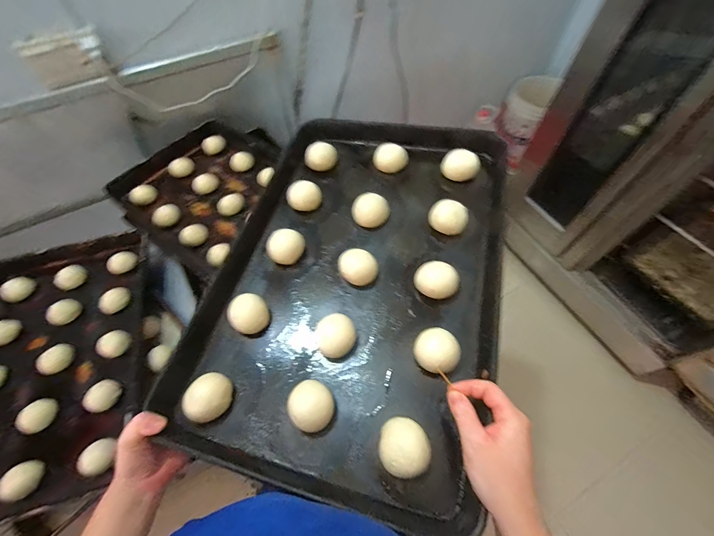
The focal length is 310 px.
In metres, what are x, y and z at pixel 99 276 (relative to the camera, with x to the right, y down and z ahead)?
(-0.681, 0.022, 0.808)

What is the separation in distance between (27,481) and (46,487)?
0.03 m

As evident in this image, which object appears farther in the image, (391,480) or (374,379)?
(374,379)

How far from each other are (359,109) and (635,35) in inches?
34.65

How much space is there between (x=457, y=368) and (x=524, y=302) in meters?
1.59

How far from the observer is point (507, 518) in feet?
0.90

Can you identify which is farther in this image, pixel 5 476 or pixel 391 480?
pixel 5 476

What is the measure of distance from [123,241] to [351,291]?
0.72m

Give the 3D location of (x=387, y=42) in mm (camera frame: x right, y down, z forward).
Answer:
(105, -790, 1072)

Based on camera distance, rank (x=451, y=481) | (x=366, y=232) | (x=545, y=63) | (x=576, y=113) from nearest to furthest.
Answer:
(x=451, y=481) < (x=366, y=232) < (x=576, y=113) < (x=545, y=63)

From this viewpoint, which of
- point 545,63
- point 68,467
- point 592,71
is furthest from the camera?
point 545,63

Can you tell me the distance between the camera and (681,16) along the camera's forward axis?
82.0 centimetres

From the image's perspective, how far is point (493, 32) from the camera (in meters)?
1.29

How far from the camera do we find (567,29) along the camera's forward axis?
1466 mm

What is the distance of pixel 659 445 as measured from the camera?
1.43 metres

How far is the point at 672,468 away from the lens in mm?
1406

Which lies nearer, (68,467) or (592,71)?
(68,467)

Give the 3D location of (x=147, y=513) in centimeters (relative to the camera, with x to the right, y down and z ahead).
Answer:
(-24.7, 28.9, 36.2)

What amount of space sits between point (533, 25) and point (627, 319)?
1360mm

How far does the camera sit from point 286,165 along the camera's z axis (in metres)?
0.56

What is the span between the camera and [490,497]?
0.28 meters

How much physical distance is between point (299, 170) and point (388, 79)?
32.11 inches

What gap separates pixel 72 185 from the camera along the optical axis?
1.07 meters
